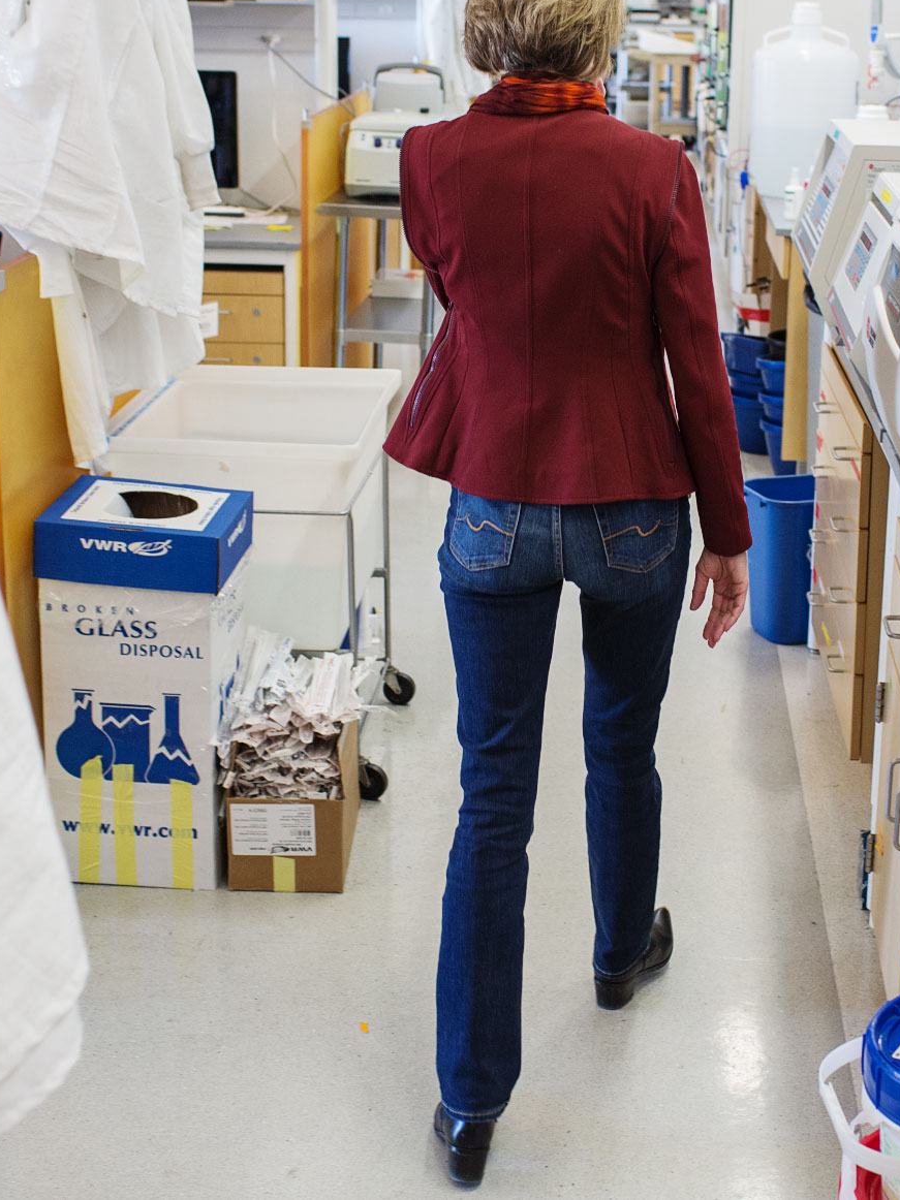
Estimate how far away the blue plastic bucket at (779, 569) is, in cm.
383.0
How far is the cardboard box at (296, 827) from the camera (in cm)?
277.3
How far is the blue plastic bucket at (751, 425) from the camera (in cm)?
523.4
